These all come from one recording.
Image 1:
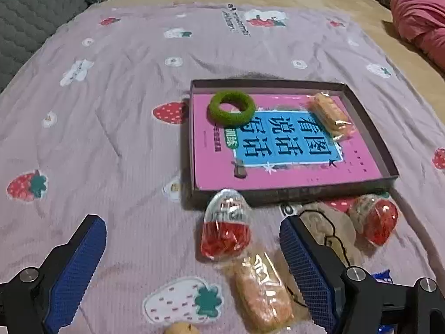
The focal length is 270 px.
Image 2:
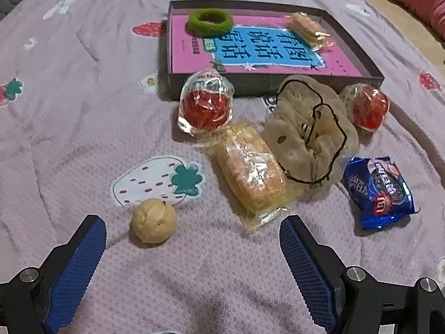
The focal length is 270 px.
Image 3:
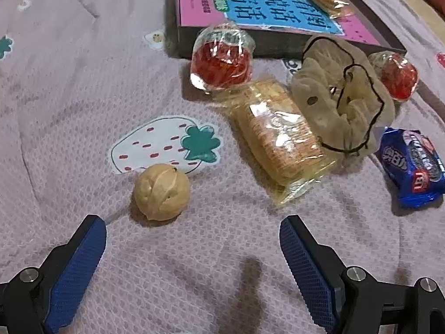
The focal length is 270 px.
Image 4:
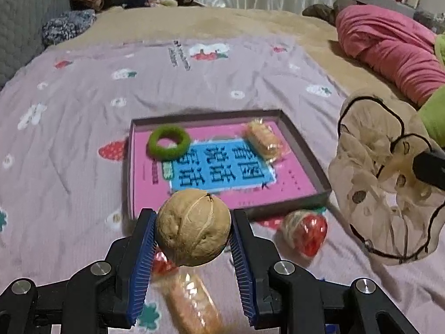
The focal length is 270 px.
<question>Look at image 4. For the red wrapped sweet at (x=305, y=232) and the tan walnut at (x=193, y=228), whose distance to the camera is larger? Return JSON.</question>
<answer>{"answer": "red wrapped sweet"}</answer>
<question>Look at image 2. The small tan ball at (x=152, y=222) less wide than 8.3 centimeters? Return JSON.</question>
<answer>{"answer": true}</answer>
